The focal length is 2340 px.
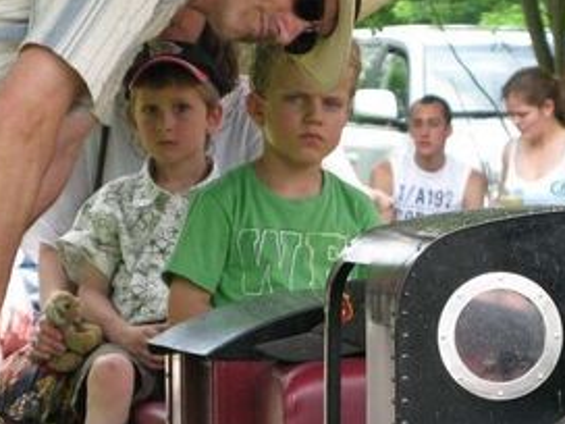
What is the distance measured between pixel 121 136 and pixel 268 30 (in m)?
2.27

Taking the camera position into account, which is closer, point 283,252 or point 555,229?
point 555,229

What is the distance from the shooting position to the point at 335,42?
15.0ft

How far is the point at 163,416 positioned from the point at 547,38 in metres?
9.05

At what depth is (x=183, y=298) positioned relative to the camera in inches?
214

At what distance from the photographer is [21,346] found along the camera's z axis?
281 inches

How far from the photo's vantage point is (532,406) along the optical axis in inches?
159

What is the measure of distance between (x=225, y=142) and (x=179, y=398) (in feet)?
4.86

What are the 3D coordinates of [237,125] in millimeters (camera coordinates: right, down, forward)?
(-122, -236, 6422)

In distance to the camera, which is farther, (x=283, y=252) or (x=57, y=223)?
(x=57, y=223)

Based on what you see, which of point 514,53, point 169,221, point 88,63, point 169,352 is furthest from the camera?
point 514,53

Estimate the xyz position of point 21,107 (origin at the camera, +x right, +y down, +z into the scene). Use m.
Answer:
(-0.43, -0.17, 3.92)

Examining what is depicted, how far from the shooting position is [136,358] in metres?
5.91

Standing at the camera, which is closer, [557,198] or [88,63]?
[88,63]

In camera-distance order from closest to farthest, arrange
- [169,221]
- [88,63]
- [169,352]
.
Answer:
1. [88,63]
2. [169,352]
3. [169,221]

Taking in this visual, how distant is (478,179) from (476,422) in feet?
23.1

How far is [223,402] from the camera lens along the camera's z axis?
15.7 ft

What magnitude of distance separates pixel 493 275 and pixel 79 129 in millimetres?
758

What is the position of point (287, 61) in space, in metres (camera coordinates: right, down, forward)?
(0.01, -0.33, 5.12)

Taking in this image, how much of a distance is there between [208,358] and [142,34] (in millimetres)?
922

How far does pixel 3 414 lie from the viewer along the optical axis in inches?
246

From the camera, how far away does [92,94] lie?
3960 mm

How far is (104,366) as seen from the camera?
5795mm
